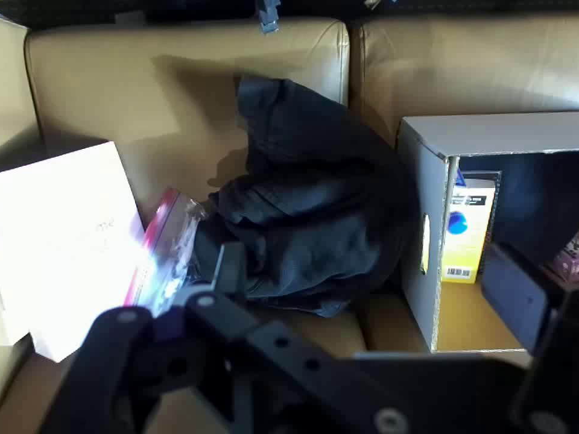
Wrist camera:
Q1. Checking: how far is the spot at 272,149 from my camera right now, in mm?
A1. 750

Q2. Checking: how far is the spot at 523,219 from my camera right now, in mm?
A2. 959

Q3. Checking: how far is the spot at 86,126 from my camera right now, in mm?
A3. 827

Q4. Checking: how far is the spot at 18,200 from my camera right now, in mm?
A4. 678

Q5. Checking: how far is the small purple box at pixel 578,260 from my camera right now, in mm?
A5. 1018

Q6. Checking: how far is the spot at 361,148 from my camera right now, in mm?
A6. 716

